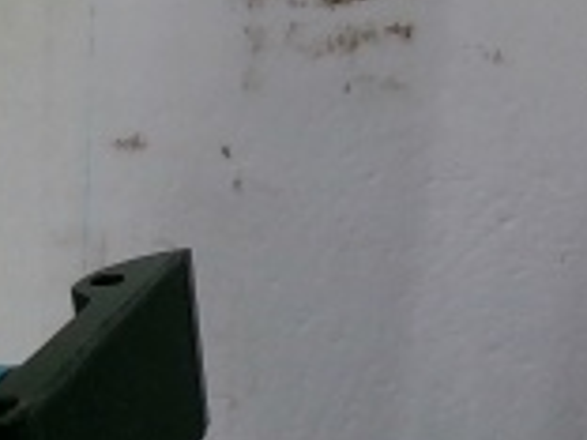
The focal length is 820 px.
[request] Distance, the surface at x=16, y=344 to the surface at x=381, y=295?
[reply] 0.09 metres
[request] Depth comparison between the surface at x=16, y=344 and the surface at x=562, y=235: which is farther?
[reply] The surface at x=16, y=344
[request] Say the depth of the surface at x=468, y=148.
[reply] 0.18 metres
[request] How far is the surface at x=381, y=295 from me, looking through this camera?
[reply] 0.18 metres
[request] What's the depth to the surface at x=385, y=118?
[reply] 0.19 metres
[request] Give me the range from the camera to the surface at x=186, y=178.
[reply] 0.20 metres
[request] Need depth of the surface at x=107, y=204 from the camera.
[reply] 0.20 metres
